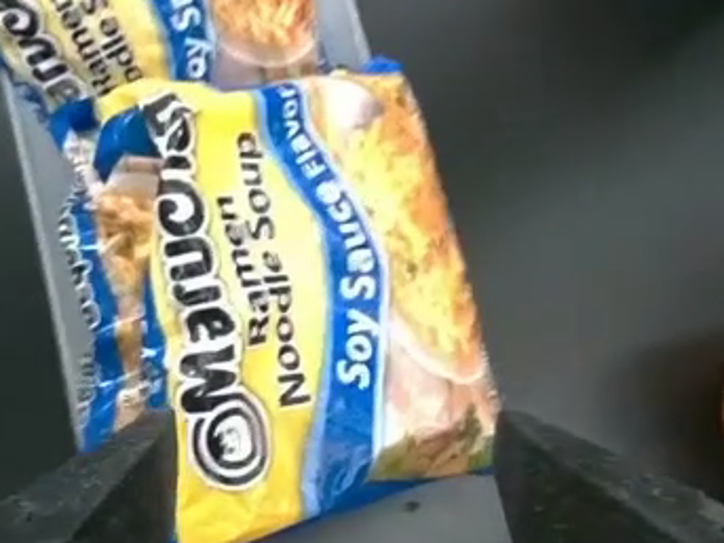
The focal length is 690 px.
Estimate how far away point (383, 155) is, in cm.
19.4
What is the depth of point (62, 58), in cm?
21.8
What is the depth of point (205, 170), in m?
0.164
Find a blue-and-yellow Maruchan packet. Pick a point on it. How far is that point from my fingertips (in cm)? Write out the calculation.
Where the fingertips would meet: pixel (339, 439), depth: about 11.0 cm
Blue-and-yellow Maruchan packet: pixel (315, 351), depth: about 16.8 cm
Ahead = object depth - fingertip depth = 16.8 - 11.0 = 5.8 cm
Right of the fingertips: about 0.0 cm
Down from the fingertips: about -1.1 cm
Distance = sqrt(ahead^2 + right^2 + down^2) = sqrt(5.8^2 + 0.0^2 + (-1.1)^2) = 5.9 cm
